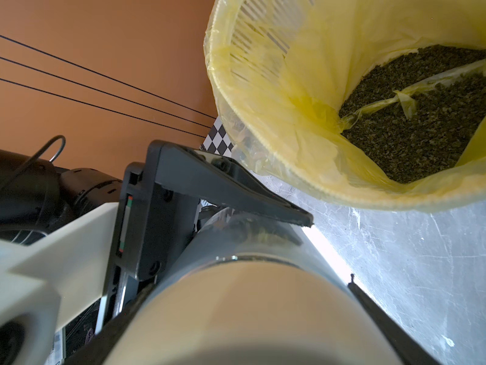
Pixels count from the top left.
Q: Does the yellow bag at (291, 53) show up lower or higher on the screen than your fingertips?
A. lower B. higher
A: B
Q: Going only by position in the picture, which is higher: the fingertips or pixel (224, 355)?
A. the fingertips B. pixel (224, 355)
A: A
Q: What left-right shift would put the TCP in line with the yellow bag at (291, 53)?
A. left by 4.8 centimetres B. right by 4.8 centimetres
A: B
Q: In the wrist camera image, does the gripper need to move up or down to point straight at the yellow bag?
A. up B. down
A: A
